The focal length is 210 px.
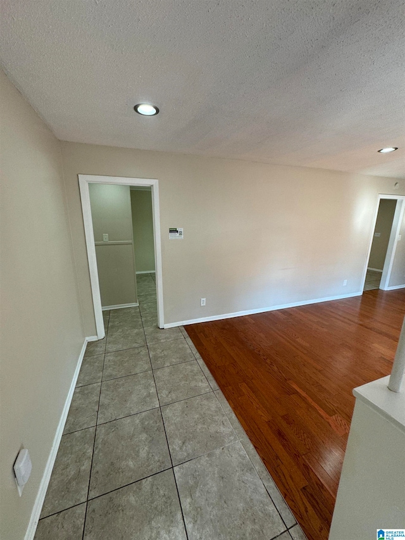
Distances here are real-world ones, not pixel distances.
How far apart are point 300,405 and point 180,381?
1.10 metres

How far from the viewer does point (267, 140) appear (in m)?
2.08

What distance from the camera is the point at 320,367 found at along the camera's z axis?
226 centimetres

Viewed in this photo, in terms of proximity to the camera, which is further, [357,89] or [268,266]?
[268,266]

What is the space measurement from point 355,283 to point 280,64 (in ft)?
14.7

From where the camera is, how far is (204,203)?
109 inches

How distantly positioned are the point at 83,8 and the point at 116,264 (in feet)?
10.1

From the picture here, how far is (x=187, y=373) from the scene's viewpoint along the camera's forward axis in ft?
7.04

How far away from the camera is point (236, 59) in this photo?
1027mm

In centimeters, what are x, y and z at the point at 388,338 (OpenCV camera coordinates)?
(253, 93, 282)

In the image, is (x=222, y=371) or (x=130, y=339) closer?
(x=222, y=371)

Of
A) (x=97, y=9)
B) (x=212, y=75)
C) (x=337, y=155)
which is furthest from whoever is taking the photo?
(x=337, y=155)

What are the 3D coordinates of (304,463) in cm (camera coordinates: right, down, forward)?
(67, 127, 135)

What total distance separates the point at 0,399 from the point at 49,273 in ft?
3.09

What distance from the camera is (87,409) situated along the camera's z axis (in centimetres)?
174

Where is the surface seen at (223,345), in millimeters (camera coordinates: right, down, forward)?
(260, 953, 2619)

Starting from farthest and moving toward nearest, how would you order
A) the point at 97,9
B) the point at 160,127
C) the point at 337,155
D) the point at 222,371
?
the point at 337,155 > the point at 222,371 > the point at 160,127 > the point at 97,9

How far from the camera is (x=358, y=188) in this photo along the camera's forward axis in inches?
144

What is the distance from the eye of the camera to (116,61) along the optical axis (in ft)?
3.49

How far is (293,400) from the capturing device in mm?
1837

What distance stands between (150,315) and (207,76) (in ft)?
9.92

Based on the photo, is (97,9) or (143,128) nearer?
(97,9)

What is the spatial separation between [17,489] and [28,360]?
552 millimetres
